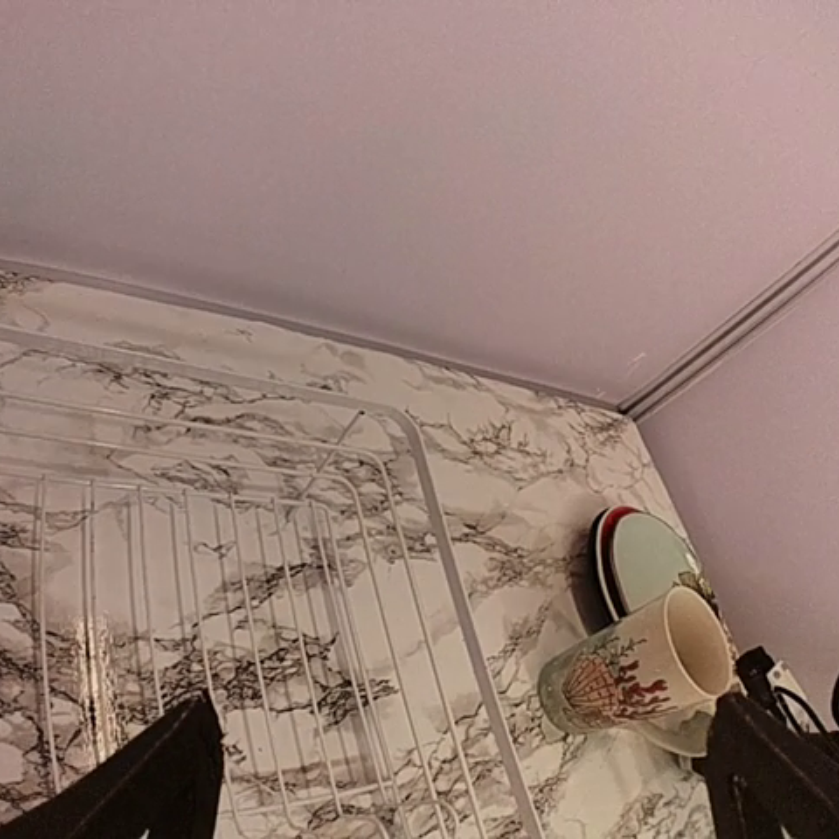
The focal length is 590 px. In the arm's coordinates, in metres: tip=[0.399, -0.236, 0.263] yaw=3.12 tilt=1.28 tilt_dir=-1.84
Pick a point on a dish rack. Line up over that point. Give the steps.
Dish rack: pixel (133, 528)
Spot straight below the gripper: (158, 805)
Gap right in the image: about -0.053 m
Gap up in the image: about 0.156 m
Image right, in the arm's axes = (cos(yaw), sin(yaw)) = (cos(3.12), sin(3.12)) = (-1.000, 0.022)
Image up, in the arm's axes = (-sin(yaw), cos(yaw)) = (-0.022, -1.000)
Move = gap right * image right + gap up * image up = -0.053 * (-1.000, 0.022) + 0.156 * (-0.022, -1.000) = (0.050, -0.157) m
Goal = tip + move = (0.399, -0.236) + (0.050, -0.157) = (0.449, -0.393) m
Length of the move = sqrt(0.050^2 + (-0.157)^2) = 0.165 m
Lined up before the move (within 0.02 m)? 0.165 >= 0.02, so no
